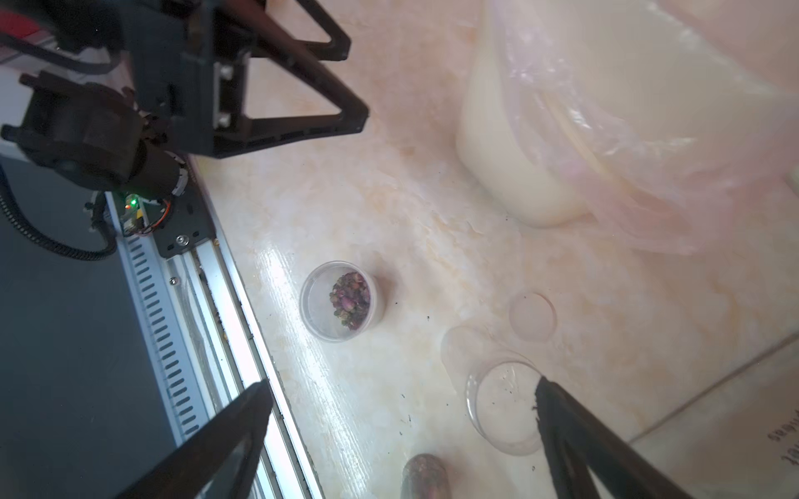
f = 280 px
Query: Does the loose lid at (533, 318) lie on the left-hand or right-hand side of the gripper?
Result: right
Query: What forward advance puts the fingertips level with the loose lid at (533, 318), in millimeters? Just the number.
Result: 212
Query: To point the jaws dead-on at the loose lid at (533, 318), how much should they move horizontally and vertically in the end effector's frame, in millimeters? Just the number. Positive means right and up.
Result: 163, -150
